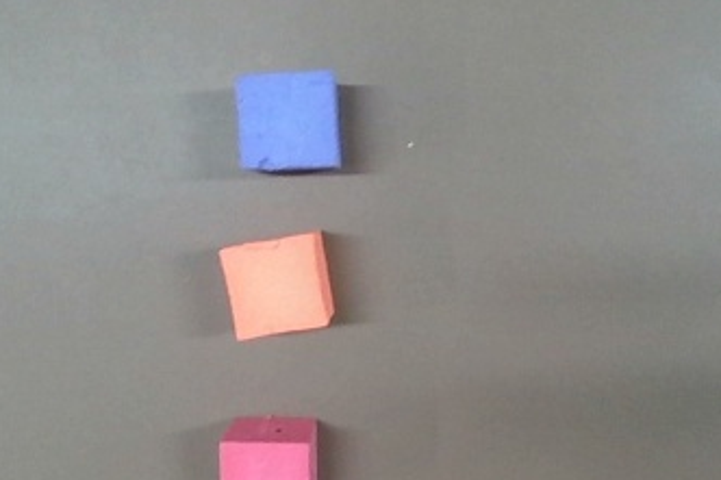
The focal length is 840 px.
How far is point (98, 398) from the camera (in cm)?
61.1
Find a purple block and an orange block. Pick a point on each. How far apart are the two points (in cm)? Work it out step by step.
Purple block: pixel (289, 118), depth ≈ 52.7 cm
Orange block: pixel (274, 281), depth ≈ 54.2 cm
Difference in the image plane ≈ 10.2 cm
Depth difference = 54.2 - 52.7 = 1.5 cm
Total distance = √(difference in the image plane² + depth difference²) = √(10.2² + 1.5²) = 10.3 cm
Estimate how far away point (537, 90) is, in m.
0.580
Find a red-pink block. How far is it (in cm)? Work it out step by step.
Position in the image: (266, 450)
Opposite edges: (220, 472), (315, 472)
Span in the image = 315 - 220 = 95 px
Real span ≈ 6.3 cm
Depth = focal length × real span / span in the image = 840 × 6.3 / 95 = 55.7 cm
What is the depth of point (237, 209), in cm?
59.3
